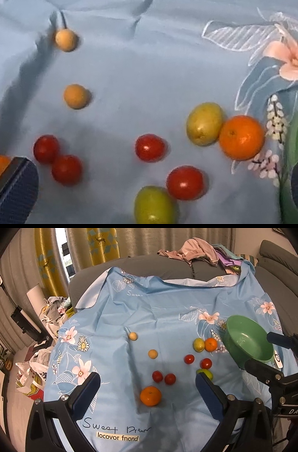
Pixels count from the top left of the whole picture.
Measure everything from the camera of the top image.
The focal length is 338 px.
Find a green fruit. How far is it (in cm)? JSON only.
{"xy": [155, 210], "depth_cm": 25.0}
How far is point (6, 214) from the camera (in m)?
0.083
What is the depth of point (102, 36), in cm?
42.7
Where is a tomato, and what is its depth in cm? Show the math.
Location: (185, 183)
Edge pixels: (165, 183), (207, 183)
Size in the image = 207 - 165 = 42 px
Physical size ≈ 3.6 cm
Depth = focal length × physical size / size in the image = 338 × 3.6 / 42 = 29.0 cm
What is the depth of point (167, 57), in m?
0.408
